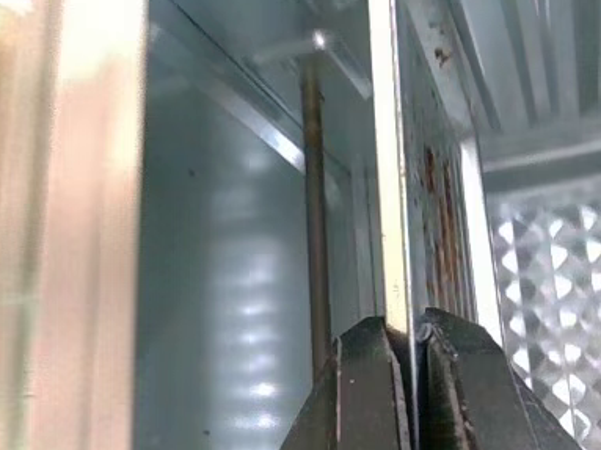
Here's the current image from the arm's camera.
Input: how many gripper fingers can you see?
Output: There are two gripper fingers.
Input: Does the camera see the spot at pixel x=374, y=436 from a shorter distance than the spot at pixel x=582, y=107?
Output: Yes.
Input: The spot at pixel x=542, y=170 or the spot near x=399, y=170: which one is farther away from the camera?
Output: The spot at pixel x=542, y=170.
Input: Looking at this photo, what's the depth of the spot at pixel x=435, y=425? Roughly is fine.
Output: 7 cm.
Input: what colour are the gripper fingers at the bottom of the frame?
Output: black / dark grey
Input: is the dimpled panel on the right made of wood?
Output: No, the dimpled panel on the right looks like shiny metal, not wood.
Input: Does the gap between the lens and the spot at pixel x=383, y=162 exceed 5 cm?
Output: Yes.
